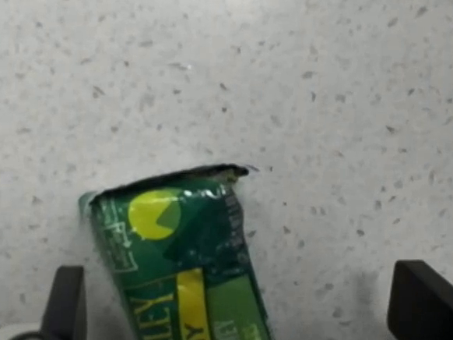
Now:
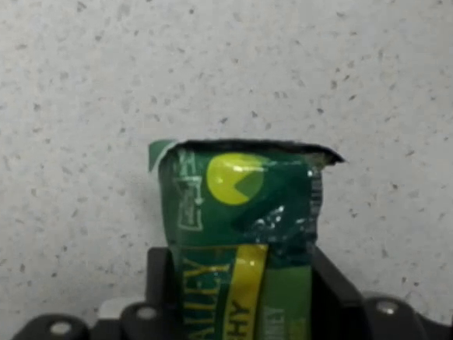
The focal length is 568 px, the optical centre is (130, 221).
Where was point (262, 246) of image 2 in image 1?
moved
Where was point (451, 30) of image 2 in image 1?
out of view
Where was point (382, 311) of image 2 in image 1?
on the gripper
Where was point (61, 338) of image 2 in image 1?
on the gripper
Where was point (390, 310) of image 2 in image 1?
on the gripper
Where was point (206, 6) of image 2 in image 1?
[244, 105]
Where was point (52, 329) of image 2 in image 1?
on the gripper
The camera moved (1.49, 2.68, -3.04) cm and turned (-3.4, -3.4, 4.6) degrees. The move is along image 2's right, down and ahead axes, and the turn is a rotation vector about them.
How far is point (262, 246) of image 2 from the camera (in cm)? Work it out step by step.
In image 1: it moved, so can't triangulate
Depth ≈ 14.3 cm
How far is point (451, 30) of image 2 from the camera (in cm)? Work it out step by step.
In image 1: out of view, so can't triangulate
Depth ≈ 19.8 cm
